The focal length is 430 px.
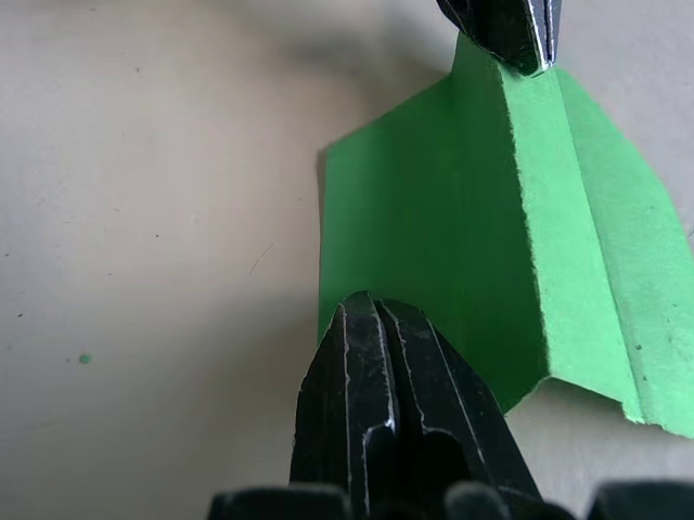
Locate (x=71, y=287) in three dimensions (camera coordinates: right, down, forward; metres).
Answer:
(-0.064, 0.007, 0.098)

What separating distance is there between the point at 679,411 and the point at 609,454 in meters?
0.02

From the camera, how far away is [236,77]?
5.09 inches

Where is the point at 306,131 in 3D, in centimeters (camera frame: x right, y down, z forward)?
(-1.2, -3.7, 12.4)

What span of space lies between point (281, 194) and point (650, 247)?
0.327 ft

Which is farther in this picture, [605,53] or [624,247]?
[605,53]

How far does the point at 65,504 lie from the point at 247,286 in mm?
55

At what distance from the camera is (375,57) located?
14.0cm

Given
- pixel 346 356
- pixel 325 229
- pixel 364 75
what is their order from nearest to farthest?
pixel 346 356 → pixel 325 229 → pixel 364 75

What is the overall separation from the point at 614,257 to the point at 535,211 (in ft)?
0.12

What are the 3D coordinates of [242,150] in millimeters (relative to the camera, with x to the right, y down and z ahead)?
(-29, -30, 119)

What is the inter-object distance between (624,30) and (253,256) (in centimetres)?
17.0

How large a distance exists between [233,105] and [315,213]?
4.3 cm

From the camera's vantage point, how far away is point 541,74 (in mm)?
114

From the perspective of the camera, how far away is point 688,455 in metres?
0.10

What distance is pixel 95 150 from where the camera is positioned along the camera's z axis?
0.372 ft

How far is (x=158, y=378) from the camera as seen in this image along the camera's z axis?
9.1cm

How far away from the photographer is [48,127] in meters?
0.11

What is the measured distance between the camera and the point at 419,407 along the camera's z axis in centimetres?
6.0

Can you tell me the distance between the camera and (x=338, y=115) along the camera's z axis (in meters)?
0.13

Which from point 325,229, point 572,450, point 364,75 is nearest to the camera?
point 572,450

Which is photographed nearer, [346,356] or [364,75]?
[346,356]
